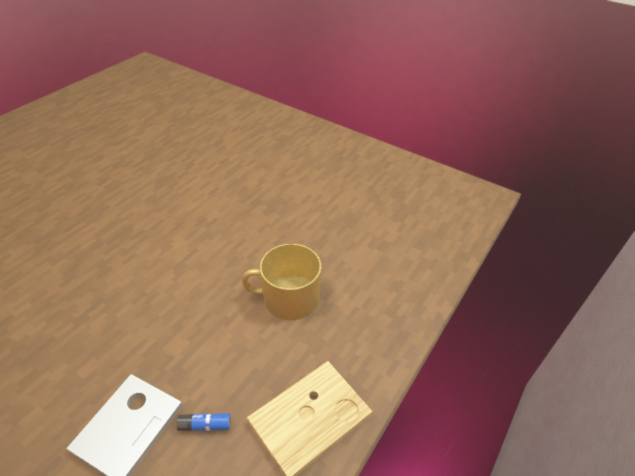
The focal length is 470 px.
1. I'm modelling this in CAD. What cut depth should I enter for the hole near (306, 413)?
0.6 centimeters
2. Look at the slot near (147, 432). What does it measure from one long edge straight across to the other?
1.3 centimeters
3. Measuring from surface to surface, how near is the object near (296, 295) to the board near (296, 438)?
9.4 centimeters
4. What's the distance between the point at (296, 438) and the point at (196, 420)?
13.6 centimeters
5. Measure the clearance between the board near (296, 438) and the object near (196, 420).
2.3 centimeters
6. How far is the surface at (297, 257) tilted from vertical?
0 degrees
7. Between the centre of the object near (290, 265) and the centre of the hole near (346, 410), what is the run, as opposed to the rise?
22.2 centimeters
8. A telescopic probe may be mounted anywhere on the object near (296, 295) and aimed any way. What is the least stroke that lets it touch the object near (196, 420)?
17.6 centimeters
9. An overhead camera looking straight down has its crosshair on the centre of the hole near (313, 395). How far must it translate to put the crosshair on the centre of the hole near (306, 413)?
2.8 centimeters
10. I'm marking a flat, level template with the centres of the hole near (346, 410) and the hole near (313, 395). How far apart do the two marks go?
5.1 centimeters
